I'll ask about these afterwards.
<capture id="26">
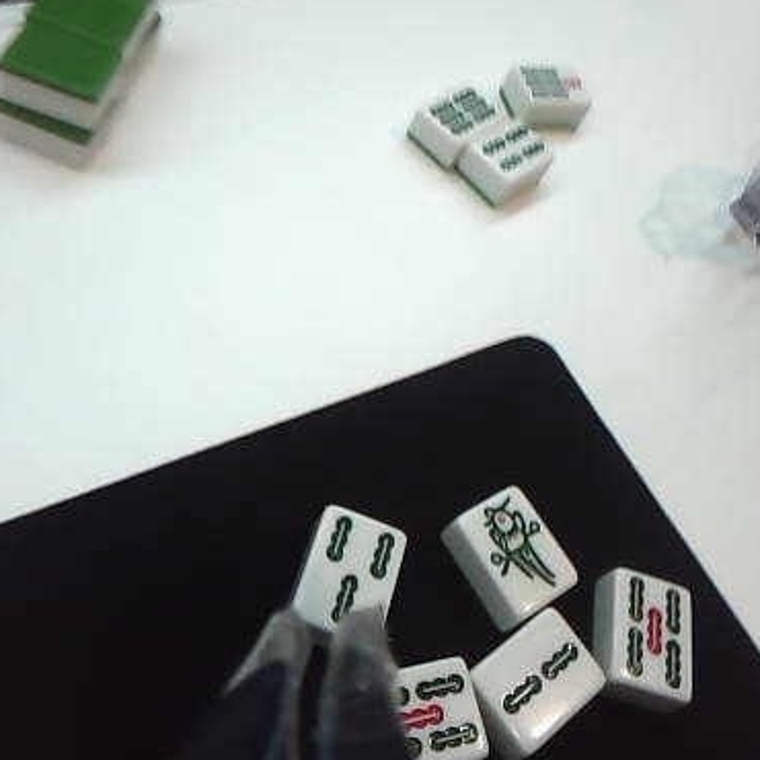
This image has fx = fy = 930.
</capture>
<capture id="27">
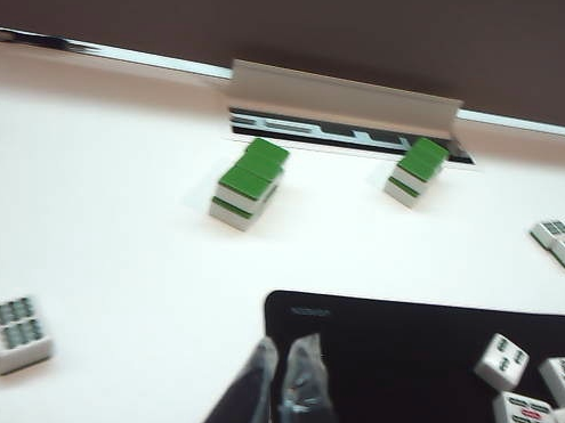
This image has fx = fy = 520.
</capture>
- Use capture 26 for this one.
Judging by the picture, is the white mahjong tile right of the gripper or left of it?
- right
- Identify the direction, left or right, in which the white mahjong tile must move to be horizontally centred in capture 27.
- left
